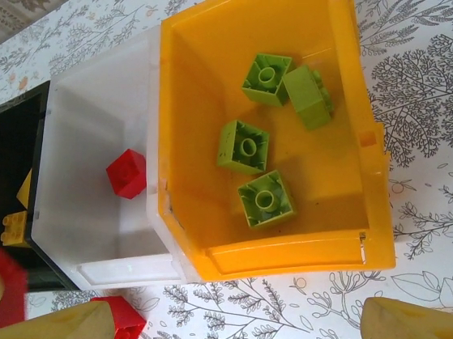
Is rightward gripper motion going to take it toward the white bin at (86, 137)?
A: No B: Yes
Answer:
A
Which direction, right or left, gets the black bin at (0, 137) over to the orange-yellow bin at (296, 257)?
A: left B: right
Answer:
B
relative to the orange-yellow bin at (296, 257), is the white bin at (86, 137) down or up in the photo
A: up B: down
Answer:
A
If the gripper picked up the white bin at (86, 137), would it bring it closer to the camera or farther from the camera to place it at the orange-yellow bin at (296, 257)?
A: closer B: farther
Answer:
A
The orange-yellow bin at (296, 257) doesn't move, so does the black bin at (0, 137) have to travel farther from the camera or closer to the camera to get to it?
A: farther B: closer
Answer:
B
